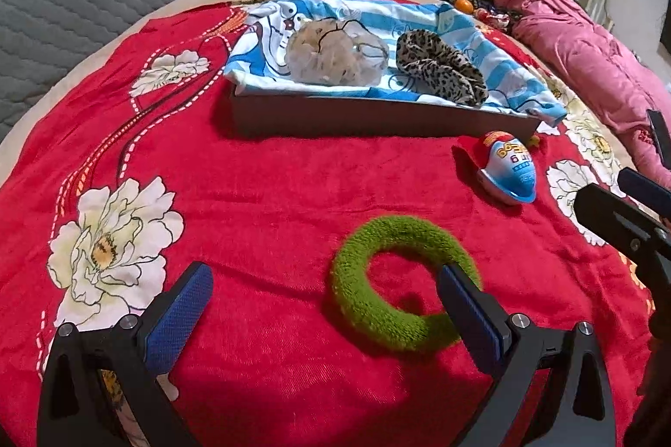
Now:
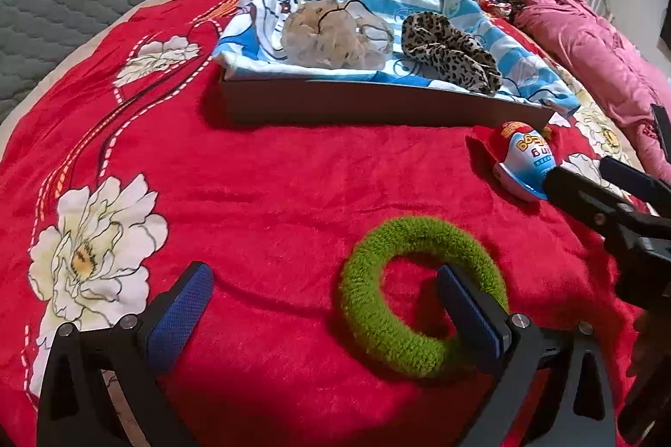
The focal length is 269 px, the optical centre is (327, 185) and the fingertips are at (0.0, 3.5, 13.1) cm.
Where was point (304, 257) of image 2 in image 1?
[301, 249]
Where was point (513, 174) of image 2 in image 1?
[494, 180]
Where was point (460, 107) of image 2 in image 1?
[447, 119]
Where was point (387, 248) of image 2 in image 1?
[372, 240]
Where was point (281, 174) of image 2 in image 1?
[283, 179]
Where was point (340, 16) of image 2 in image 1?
[338, 36]
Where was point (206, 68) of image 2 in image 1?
[216, 81]
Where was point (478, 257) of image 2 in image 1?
[455, 250]
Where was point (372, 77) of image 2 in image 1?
[365, 93]
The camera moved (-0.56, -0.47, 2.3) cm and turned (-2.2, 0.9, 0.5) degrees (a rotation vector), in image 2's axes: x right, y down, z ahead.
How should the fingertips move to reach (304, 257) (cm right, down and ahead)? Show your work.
Match in image 1: (301, 249)
Lens distortion: too large to triangulate
Depth ~ 12.5 cm
Right of the camera ~ -1.1 cm
Down from the camera ~ 3.5 cm
From the fingertips = (right, down, depth) - fingertips = (-1.1, 3.5, 12.5) - (0.0, 3.5, 13.1) = (-1.1, 0.0, -0.6) cm
Between the fingers? yes
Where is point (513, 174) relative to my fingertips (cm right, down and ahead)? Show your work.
Match in image 1: (494, 180)
Lens distortion: too large to triangulate
Depth ~ 14.6 cm
Right of the camera ~ 12.3 cm
Down from the camera ~ -0.7 cm
From the fingertips = (right, down, depth) - fingertips = (12.3, -0.7, 14.6) - (0.0, 3.5, 13.1) = (12.3, -4.2, 1.5) cm
Between the fingers? no
